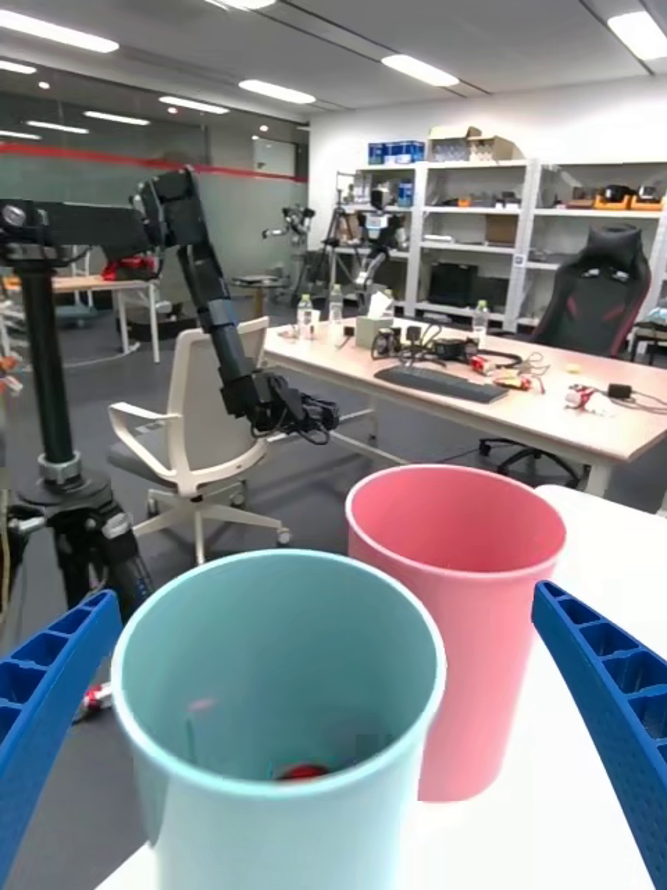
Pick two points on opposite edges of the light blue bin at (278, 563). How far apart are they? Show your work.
Actual size ~ 13.5 cm
Opposite edges: (117, 719), (432, 719)
Size in the image = 432 - 117 = 315 px
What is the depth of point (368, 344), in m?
2.328
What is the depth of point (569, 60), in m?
5.404
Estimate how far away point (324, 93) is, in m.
6.761
